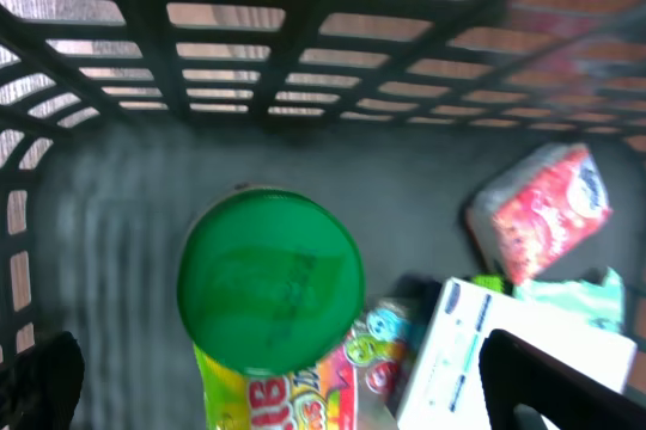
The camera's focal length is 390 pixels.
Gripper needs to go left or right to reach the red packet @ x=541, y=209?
Right
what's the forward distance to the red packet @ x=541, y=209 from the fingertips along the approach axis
0.125 meters
